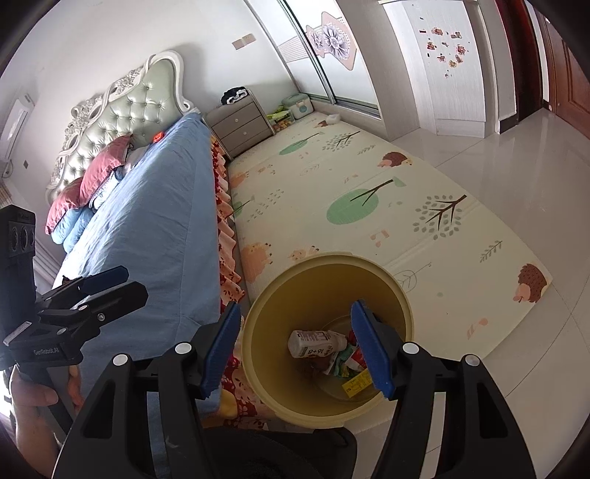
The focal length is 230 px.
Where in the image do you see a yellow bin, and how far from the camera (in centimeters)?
[332, 258], 40.1 centimeters

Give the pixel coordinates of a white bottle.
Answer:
[316, 342]

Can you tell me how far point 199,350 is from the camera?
0.255ft

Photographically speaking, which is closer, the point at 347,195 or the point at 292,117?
the point at 347,195

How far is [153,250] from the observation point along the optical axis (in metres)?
0.405

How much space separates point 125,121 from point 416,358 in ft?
7.519

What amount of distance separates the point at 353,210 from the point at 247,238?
466 mm

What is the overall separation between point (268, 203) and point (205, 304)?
707 mm

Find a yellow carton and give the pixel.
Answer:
(357, 383)

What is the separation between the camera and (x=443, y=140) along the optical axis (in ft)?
2.793

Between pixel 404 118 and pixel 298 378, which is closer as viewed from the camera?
pixel 298 378

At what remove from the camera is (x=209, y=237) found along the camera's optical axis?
648mm

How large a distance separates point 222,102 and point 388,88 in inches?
52.05

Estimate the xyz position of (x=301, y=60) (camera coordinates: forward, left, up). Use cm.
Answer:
(124.6, -5.4, 138.6)

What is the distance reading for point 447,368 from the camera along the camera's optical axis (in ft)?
0.220

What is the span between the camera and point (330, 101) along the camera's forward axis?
1.330 meters

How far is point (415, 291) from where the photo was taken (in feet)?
1.786

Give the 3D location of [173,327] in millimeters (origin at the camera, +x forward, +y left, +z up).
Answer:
(337, 210, -138)

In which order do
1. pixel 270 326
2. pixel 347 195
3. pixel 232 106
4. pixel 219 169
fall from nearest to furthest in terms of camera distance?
pixel 270 326
pixel 347 195
pixel 219 169
pixel 232 106

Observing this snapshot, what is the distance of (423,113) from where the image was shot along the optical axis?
2.896 ft

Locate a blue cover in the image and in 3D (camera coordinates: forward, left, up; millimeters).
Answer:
(147, 220), at (434, 332, 61)
